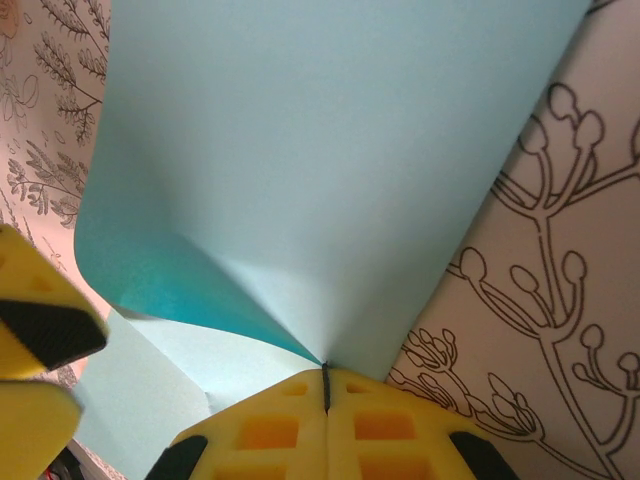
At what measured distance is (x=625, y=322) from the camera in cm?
5.1

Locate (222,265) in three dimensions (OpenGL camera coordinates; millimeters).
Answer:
(-27, -7, -103)

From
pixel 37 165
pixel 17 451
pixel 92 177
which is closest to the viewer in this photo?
pixel 17 451

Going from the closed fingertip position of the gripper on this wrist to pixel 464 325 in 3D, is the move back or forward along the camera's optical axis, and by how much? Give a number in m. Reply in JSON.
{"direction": "back", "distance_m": 0.027}

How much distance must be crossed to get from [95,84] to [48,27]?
26 millimetres

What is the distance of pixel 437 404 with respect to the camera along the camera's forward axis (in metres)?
0.07

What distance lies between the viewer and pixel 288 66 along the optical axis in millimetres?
69

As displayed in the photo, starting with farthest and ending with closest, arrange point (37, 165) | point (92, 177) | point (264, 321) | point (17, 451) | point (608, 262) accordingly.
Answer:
1. point (37, 165)
2. point (92, 177)
3. point (264, 321)
4. point (17, 451)
5. point (608, 262)

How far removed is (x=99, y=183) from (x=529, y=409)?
13.4cm

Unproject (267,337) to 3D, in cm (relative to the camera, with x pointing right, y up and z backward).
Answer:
(-1.4, -2.5, -10.1)

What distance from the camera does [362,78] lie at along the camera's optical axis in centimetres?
6.2

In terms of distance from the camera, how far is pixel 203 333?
118mm

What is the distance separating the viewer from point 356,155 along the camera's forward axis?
68 mm

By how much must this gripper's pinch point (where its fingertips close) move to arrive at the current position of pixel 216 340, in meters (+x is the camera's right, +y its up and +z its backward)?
(-0.033, 0.006, -0.022)

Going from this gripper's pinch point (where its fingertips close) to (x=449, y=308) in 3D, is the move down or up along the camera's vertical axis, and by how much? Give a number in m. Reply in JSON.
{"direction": "up", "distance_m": 0.024}

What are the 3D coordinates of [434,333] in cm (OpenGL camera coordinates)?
(2.0, -1.7, -7.1)

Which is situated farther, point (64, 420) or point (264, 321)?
point (264, 321)

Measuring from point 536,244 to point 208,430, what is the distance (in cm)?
5.9

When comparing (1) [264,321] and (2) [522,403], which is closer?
(2) [522,403]

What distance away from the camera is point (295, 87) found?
0.230ft

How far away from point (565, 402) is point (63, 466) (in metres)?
0.48

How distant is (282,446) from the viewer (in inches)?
2.81

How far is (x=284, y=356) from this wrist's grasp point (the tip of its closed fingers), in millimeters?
14

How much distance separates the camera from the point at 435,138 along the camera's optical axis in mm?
58

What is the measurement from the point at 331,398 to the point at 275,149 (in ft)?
0.16

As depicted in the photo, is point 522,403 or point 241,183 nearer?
point 522,403

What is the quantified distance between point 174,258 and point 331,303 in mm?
56
